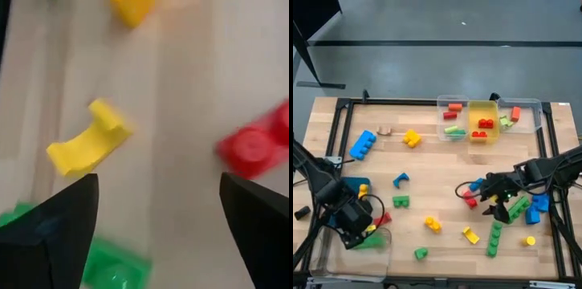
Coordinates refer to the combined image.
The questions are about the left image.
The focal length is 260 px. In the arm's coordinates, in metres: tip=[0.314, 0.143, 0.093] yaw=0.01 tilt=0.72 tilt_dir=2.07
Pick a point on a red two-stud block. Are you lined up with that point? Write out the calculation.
Red two-stud block: at (274, 135)
Going straight down, the gripper lands at: (198, 200)
Gap right in the picture ≈ 0.051 m
Gap up in the picture ≈ 0.034 m
Picture right, in the arm's axes = (cos(yaw), sin(yaw)) = (cos(0.01), sin(0.01)) = (1.000, 0.010)
Picture up, in the arm's axes = (-sin(yaw), cos(yaw)) = (-0.010, 1.000)
Move = gap right * picture right + gap up * picture up = 0.051 * (1.000, 0.010) + 0.034 * (-0.010, 1.000) = (0.051, 0.035) m
Target = tip + move = (0.314, 0.143) + (0.051, 0.035) = (0.365, 0.178) m
Length of the move = sqrt(0.051^2 + 0.035^2) = 0.062 m
Lined up (within 0.02 m)? 0.062 >= 0.02, so no
